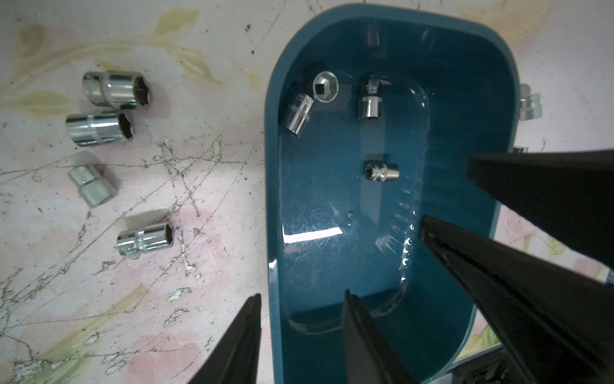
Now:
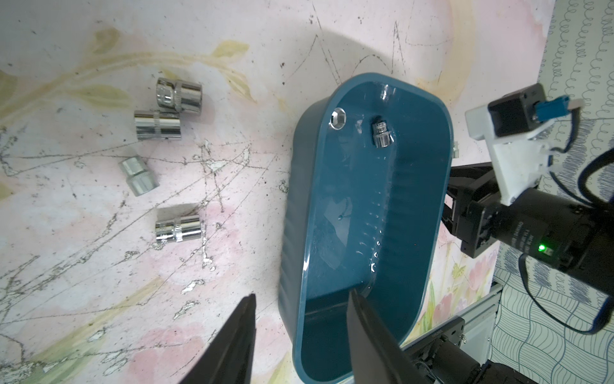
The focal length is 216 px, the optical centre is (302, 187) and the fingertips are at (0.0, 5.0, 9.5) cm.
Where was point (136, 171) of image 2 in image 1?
[85, 181]
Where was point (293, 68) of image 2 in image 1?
[263, 29]
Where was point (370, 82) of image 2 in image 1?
[346, 19]
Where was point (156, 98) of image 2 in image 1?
[86, 96]
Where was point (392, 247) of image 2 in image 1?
[428, 247]
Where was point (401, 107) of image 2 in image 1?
[429, 52]
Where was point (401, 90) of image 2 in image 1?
[403, 24]
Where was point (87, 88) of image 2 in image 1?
[26, 97]
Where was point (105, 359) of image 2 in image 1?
[104, 360]
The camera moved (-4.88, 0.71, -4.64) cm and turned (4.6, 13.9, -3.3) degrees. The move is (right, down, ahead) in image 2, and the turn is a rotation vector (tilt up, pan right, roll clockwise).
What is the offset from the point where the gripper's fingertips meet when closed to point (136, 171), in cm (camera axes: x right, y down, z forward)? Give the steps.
Match in image 1: (85, 181)
Lens distortion: small
With the camera's turn undone = (85, 181) rotated by (-4.6, -13.9, 3.3) degrees = (-57, 180)
Parallax in x = -57 - 136 = -193 px
Pixels from centre = -57 - 302 = -359 px
Depth = (focal length * move right - pixels from centre * move ahead) / parallax = (216 * (-4.88) - (-359) * (-4.64)) / (-193) = (-1054.08 - 1665.76) / (-193) = -2719.84 / (-193) = 14.1 cm
Right of the camera: about -10.9 cm
Down from the camera: about -0.9 cm
Offset = (right, down, depth) - fingertips = (-10.9, -0.9, 14.1) - (0.0, 5.0, 9.5) = (-10.9, -5.9, 4.6) cm
Between the fingers? no
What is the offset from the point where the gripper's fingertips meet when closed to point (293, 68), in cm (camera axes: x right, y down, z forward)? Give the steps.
Match in image 1: (263, 29)
Lens distortion: small
With the camera's turn undone = (263, 29) rotated by (-4.6, -13.9, 3.3) degrees = (218, 41)
Parallax in x = 218 - 293 = -75 px
Pixels from centre = 218 - 302 = -84 px
Depth = (focal length * move right - pixels from centre * move ahead) / parallax = (216 * (-4.88) - (-84) * (-4.64)) / (-75) = (-1054.08 - 389.76) / (-75) = -1443.84 / (-75) = 19.3 cm
Right of the camera: about -0.8 cm
Down from the camera: about -10.0 cm
Offset = (right, down, depth) - fingertips = (-0.8, -10.0, 19.3) - (0.0, 5.0, 9.5) = (-0.8, -15.0, 9.8) cm
Between the fingers? no
